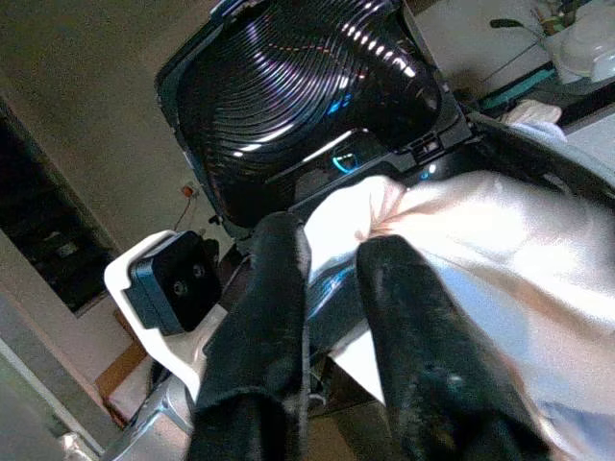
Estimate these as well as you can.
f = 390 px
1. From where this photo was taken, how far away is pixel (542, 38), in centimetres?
111.1 centimetres
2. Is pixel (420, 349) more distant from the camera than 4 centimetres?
yep
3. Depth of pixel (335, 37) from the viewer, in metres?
0.607 metres
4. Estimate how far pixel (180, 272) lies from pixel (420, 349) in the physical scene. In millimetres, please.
140 millimetres
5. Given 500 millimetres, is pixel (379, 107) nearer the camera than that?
nope
